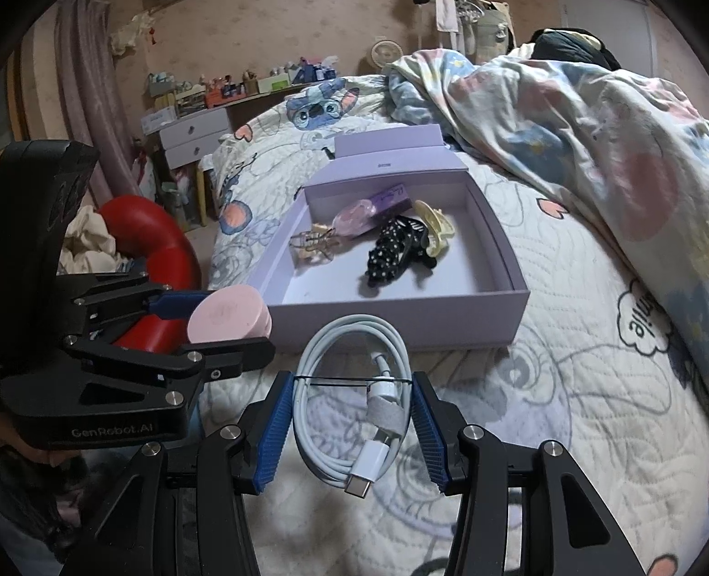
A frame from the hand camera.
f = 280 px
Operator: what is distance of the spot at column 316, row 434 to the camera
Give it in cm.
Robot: The camera is 18.4cm from the spot at column 316, row 434.
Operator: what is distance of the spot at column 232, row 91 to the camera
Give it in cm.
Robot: The camera is 135.1cm from the spot at column 232, row 91.
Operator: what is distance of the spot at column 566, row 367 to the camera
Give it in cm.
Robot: The camera is 18.4cm from the spot at column 566, row 367.
